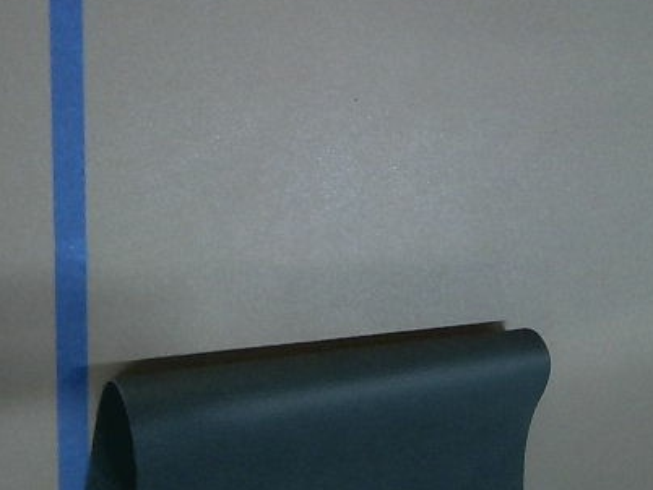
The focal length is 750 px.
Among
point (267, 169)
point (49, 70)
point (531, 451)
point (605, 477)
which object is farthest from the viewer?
point (605, 477)

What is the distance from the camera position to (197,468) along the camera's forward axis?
10.06 inches

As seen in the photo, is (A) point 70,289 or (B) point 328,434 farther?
(B) point 328,434

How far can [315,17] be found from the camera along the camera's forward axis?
0.264 metres

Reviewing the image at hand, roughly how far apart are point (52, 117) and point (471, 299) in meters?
0.181

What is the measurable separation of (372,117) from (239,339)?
0.316 feet

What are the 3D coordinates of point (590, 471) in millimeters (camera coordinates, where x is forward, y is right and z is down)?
(365, 124, 107)

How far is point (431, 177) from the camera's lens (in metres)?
0.297

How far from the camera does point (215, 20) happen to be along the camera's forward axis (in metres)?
0.248

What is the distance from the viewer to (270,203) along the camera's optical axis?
10.58 inches

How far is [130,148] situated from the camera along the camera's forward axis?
243 millimetres

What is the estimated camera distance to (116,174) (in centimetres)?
24.2

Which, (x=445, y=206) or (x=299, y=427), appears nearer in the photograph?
(x=299, y=427)

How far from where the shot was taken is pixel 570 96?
1.057 feet

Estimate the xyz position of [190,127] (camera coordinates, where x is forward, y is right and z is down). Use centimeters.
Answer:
(25.0, -4.6, -4.0)

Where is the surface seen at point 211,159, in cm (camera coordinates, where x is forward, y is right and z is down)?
(25.6, -3.9, -2.9)

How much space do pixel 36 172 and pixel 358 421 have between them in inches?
5.66

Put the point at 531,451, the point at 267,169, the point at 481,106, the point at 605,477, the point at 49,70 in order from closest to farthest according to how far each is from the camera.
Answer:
1. the point at 49,70
2. the point at 267,169
3. the point at 481,106
4. the point at 531,451
5. the point at 605,477

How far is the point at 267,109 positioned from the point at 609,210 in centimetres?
17.2

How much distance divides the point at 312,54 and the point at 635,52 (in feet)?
0.515

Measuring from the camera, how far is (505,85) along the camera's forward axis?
0.306 meters
